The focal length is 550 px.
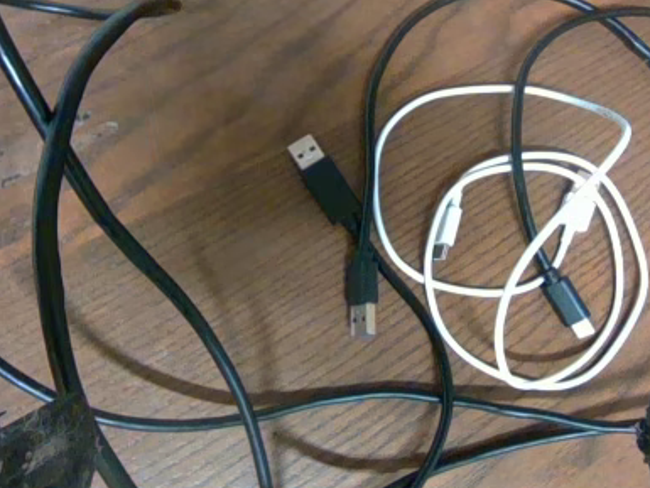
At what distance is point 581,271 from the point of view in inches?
9.51

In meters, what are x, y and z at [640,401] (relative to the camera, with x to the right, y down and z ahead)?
(0.138, 0.069, 0.230)

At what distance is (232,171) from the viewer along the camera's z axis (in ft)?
0.796

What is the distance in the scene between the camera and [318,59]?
0.843ft

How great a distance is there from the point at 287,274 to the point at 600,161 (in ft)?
0.516

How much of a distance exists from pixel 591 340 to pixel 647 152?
0.097 meters

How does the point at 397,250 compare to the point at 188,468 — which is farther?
the point at 397,250

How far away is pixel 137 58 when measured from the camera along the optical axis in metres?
0.252

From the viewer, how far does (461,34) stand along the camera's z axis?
26.4 cm

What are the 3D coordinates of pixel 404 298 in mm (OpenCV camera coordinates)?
(34, 23, 234)

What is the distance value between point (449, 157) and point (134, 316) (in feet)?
0.503

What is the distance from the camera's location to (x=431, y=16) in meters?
0.266

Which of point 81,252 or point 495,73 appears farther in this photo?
point 495,73

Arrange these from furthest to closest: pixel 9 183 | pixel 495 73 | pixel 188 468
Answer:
1. pixel 495 73
2. pixel 9 183
3. pixel 188 468

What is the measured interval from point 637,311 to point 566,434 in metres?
0.064

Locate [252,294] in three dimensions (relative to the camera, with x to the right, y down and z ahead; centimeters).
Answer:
(-3.0, 2.1, 23.1)

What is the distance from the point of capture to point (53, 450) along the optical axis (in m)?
0.083

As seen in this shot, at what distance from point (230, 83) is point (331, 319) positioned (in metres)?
0.116

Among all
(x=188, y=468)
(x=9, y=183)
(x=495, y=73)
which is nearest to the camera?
(x=188, y=468)

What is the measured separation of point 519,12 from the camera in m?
0.269

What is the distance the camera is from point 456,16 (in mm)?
267

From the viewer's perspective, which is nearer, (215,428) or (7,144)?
(215,428)

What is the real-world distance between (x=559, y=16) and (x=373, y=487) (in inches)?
9.48
